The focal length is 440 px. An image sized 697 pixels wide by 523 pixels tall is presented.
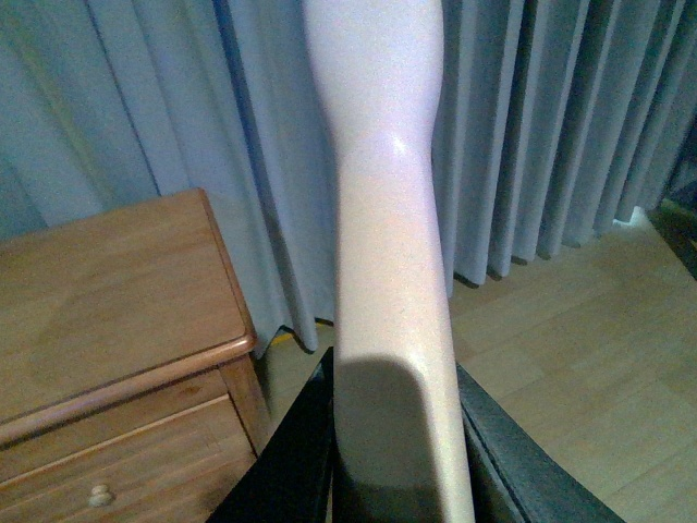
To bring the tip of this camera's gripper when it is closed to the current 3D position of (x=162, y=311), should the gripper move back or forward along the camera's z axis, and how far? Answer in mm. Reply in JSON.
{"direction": "forward", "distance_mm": 451}

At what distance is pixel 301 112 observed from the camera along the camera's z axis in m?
0.795

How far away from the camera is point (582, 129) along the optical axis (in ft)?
3.353

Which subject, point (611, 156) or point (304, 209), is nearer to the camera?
point (304, 209)

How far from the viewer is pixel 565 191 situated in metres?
1.131

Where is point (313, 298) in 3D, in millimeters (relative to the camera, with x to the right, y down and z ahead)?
(-84, 77, 1051)

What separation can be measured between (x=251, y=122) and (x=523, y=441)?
0.765 meters

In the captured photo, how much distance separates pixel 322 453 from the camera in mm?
67

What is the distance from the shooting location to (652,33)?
3.252 ft

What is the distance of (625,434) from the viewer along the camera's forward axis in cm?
87.1

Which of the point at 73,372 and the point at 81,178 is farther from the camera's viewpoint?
the point at 81,178

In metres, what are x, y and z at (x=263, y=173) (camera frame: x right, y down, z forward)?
(-0.162, -0.176, 0.828)

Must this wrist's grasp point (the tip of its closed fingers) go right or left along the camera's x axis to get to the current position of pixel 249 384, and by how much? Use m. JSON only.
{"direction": "left", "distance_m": 0.129}

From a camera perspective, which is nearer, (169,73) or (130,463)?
(130,463)

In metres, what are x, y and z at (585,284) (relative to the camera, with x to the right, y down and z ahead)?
(0.657, 0.052, 1.194)

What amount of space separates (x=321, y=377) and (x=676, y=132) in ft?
5.008

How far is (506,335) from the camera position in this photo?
42.52 inches

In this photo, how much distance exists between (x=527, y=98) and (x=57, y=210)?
931mm

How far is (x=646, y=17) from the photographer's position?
91.3 centimetres

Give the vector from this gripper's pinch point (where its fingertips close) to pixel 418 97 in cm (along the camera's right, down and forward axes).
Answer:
(0.9, -6.2, 0.0)

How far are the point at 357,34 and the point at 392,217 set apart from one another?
0.047 m

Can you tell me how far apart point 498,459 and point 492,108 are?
37.36 inches

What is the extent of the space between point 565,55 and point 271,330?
2.962 feet

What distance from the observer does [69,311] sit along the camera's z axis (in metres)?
0.565

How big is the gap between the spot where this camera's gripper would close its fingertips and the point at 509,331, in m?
1.071

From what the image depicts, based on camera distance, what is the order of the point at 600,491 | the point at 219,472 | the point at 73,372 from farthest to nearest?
the point at 600,491 → the point at 219,472 → the point at 73,372

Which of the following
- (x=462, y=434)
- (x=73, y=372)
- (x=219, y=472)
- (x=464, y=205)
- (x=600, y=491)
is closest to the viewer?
(x=462, y=434)
